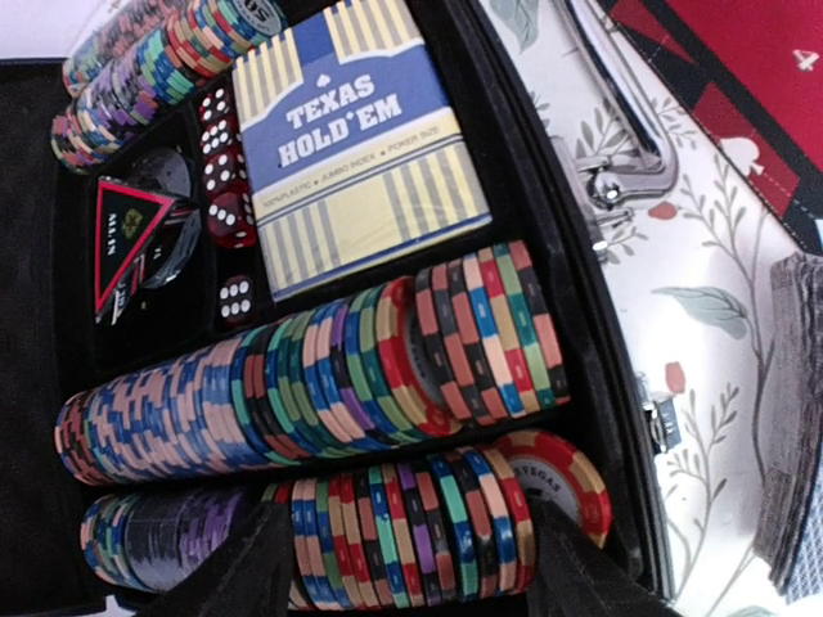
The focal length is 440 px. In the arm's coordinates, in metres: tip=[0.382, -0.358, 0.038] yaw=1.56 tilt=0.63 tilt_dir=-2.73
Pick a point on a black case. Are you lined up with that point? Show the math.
Black case: at (55, 354)
Where the gripper would land if lowered straight down: (409, 524)
Gap right in the picture: about -0.147 m
Gap up in the picture: about 0.036 m
Picture right, in the arm's axes = (cos(yaw), sin(yaw)) = (cos(1.56), sin(1.56)) = (0.011, 1.000)
Picture up, in the arm's axes = (-sin(yaw), cos(yaw)) = (-1.000, 0.011)
Move = gap right * picture right + gap up * picture up = -0.147 * (0.011, 1.000) + 0.036 * (-1.000, 0.011) = (-0.038, -0.147) m
Goal = tip + move = (0.382, -0.358) + (-0.038, -0.147) = (0.344, -0.505) m
Length of the move = sqrt((-0.038)^2 + (-0.147)^2) = 0.152 m
Lined up (within 0.02 m)? 0.152 >= 0.02, so no
